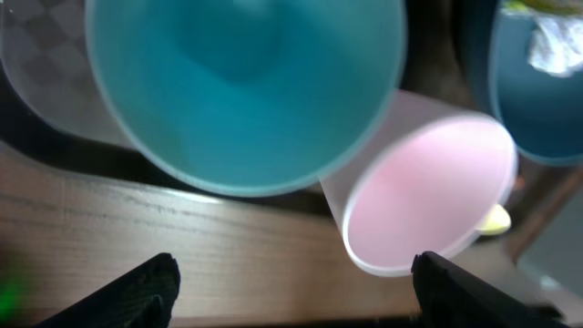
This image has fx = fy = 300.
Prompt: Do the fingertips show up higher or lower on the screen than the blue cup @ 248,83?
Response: Lower.

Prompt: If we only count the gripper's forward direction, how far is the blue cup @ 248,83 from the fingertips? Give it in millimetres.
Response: Approx. 79 mm.

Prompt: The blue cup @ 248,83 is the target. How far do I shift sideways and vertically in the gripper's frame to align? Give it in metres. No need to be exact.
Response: Left: 0.02 m / up: 0.04 m.

